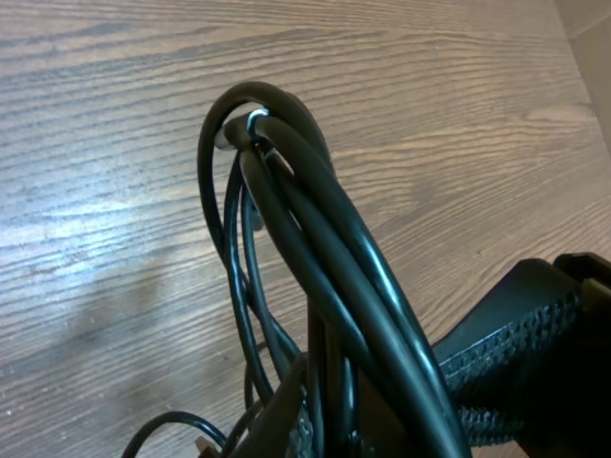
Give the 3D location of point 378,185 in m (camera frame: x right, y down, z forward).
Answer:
(0.070, -0.042, 0.389)

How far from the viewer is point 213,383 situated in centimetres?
27.5

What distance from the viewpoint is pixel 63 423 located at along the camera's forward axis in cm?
23.2

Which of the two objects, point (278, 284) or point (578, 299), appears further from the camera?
point (278, 284)

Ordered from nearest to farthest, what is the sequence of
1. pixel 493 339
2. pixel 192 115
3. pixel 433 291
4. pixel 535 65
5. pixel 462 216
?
pixel 493 339 → pixel 192 115 → pixel 433 291 → pixel 462 216 → pixel 535 65

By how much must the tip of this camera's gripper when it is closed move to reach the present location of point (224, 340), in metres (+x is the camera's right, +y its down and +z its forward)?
(-0.061, 0.042, 0.190)

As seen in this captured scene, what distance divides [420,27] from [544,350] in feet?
1.50

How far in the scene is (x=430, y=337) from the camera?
38.4cm

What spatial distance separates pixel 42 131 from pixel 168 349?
151 mm

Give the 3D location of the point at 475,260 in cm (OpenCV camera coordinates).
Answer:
(18.8, 3.4, 44.3)

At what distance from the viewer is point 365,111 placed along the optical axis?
40.1cm

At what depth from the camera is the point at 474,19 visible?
0.55 meters

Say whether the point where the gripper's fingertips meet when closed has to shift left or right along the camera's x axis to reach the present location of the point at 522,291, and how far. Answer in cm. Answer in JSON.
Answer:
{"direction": "right", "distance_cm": 5.7}

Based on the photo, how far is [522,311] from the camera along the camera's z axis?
111 millimetres

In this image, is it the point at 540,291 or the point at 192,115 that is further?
the point at 192,115

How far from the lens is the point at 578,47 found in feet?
2.25

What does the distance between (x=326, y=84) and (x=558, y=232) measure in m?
0.40

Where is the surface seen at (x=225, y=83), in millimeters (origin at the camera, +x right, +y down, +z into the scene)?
(-61, -113, 327)

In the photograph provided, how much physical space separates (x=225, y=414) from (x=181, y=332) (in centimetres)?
6.2

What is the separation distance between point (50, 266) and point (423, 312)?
0.30m

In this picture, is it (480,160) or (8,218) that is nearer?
(8,218)

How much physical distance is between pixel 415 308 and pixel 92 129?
296mm

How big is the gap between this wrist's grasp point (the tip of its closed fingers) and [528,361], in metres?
0.06

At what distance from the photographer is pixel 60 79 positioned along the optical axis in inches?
10.52

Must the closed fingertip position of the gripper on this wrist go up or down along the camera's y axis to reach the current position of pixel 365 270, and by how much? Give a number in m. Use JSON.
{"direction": "up", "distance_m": 0.028}

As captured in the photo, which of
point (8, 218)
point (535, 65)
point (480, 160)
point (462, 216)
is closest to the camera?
point (8, 218)

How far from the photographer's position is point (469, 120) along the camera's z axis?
0.49m
